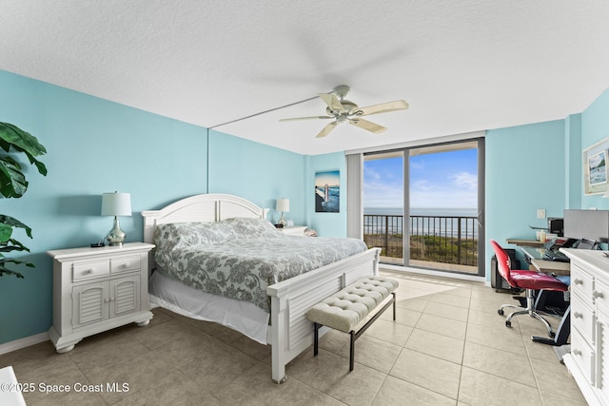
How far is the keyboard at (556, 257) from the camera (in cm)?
269.1
